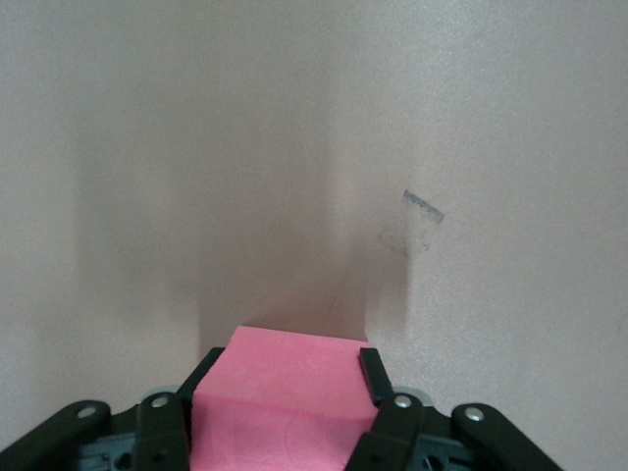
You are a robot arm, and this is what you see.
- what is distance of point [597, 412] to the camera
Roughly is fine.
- about 0.16 meters
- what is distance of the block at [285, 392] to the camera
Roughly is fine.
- about 0.12 meters
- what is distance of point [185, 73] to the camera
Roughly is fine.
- about 0.16 meters
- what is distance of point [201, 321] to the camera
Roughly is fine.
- about 0.17 meters
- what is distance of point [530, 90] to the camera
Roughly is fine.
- about 0.15 meters
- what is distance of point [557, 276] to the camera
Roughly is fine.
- about 0.16 meters
